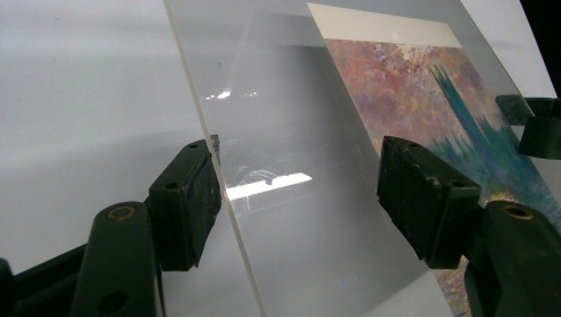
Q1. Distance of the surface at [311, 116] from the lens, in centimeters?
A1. 15.8 cm.

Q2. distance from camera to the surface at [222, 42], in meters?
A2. The depth is 0.141 m.

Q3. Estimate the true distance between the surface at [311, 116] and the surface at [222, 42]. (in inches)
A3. It comes to 2.3 in.

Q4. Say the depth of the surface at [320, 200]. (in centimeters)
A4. It's about 14.3 cm away.

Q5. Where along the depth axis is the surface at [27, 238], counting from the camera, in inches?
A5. Somewhere near 3.5 in.

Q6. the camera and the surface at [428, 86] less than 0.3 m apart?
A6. yep

